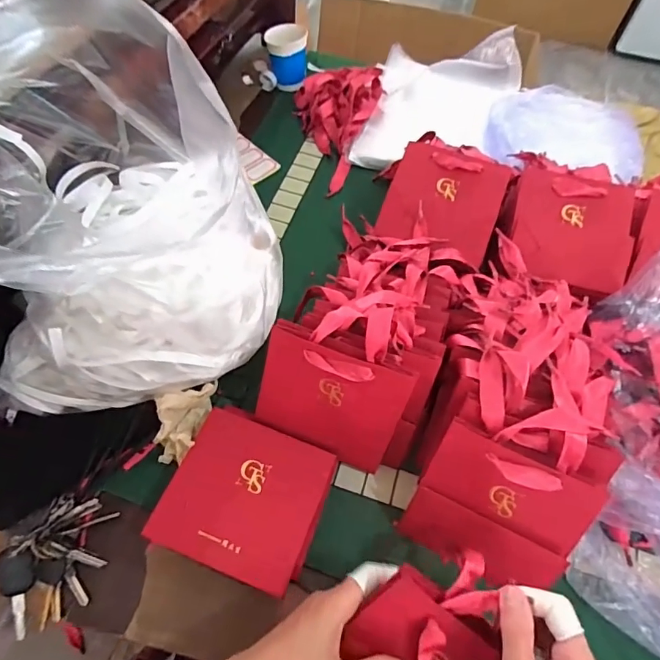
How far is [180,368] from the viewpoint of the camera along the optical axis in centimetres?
43.3

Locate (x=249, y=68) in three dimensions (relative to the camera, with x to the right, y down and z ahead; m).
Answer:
(-0.152, -0.487, 0.892)

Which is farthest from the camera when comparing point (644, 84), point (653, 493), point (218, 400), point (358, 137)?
point (644, 84)

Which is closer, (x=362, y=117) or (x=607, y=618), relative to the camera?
(x=607, y=618)

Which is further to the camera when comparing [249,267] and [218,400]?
[218,400]

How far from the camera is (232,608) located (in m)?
0.45

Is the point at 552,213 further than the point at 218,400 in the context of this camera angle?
Yes

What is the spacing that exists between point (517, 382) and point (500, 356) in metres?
0.03

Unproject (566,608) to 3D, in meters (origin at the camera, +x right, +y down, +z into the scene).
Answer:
(0.166, 0.197, 0.335)

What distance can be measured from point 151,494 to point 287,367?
200mm

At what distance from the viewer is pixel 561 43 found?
6.544 ft

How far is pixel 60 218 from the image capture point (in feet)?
1.21

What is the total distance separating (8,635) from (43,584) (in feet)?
1.87

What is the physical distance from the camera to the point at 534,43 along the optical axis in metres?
1.21

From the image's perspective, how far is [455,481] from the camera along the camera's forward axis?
1.441ft

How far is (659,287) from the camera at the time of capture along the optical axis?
0.53m

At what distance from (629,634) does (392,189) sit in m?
0.53

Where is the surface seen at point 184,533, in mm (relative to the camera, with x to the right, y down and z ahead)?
(-134, 187, 425)

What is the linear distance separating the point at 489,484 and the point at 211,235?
0.33 metres

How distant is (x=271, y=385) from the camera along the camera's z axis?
1.539 ft

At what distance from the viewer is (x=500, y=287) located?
0.57 m

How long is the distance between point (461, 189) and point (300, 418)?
14.26 inches

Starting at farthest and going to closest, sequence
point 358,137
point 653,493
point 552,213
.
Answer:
1. point 358,137
2. point 552,213
3. point 653,493
